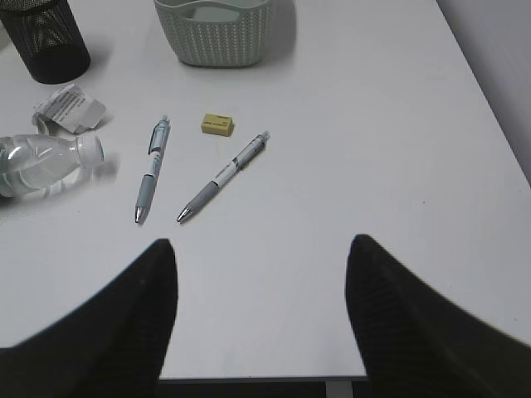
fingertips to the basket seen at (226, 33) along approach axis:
42cm
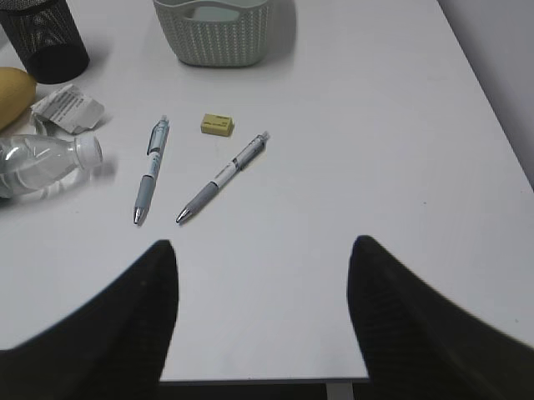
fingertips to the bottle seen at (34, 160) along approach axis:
27cm
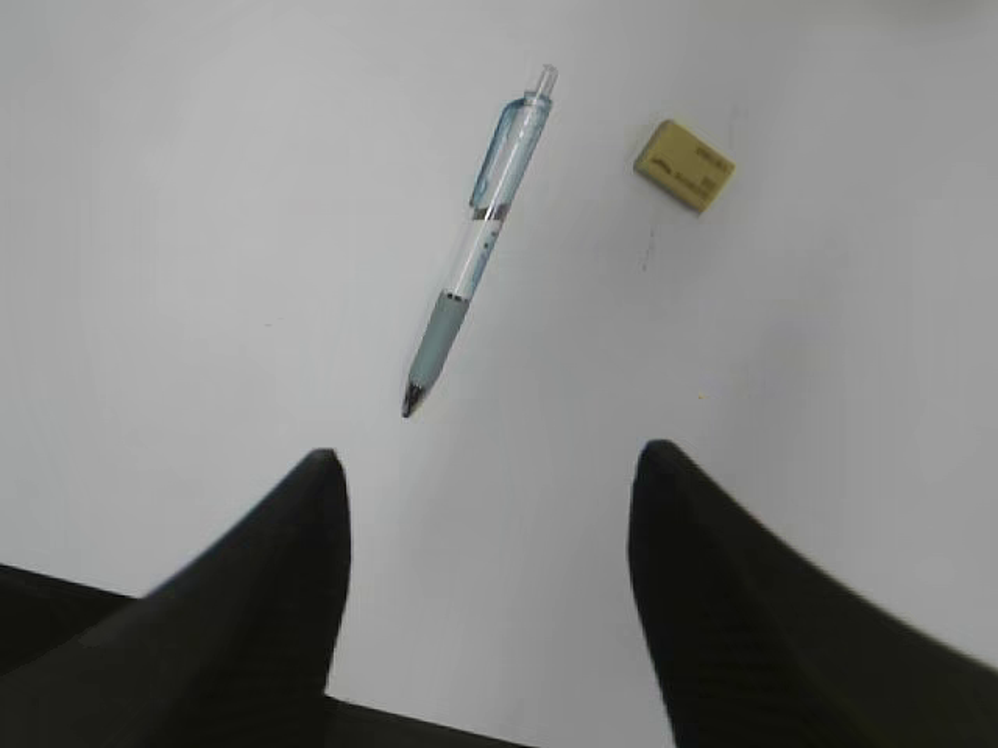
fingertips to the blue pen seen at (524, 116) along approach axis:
19cm
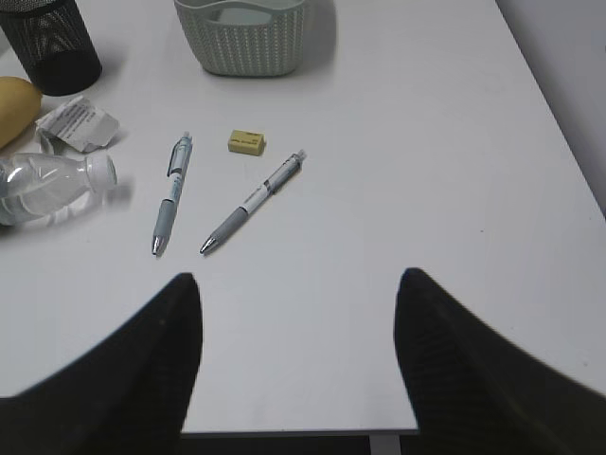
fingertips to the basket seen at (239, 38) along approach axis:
42cm
